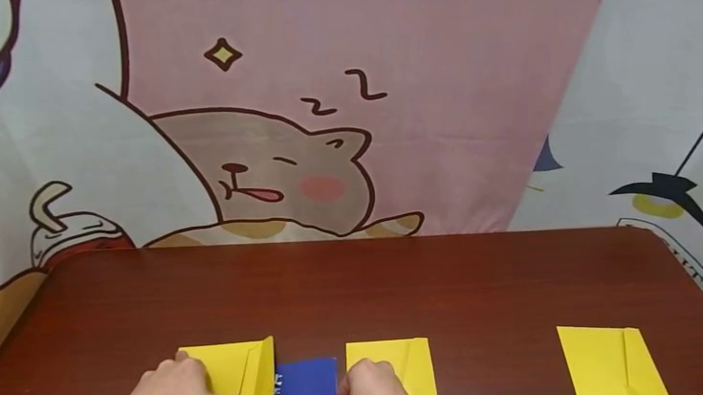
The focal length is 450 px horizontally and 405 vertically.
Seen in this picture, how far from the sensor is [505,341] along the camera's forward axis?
22.89 inches

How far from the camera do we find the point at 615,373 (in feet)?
1.735

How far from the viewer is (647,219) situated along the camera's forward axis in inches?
28.74

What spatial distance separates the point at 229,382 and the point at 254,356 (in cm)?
4.5

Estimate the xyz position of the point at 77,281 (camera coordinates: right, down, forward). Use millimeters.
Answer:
(-429, 148, 722)

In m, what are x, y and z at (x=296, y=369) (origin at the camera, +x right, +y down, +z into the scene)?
(-0.071, 0.244, 0.562)

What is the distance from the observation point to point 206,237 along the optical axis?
0.751m

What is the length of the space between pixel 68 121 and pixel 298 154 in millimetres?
288

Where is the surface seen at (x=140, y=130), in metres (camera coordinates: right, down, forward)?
(-0.273, -0.096, 0.611)

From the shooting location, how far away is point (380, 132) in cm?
60.6

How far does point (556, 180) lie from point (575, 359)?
296mm

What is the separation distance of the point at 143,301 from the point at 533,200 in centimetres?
62.8

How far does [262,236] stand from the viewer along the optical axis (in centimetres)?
75.5

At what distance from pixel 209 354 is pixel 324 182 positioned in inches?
11.97

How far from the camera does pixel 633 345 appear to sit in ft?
1.853

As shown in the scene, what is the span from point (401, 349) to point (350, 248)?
0.785 ft

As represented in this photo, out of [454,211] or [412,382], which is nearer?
[412,382]

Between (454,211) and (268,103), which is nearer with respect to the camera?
(268,103)

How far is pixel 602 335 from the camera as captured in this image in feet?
1.883

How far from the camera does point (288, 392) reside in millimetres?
537
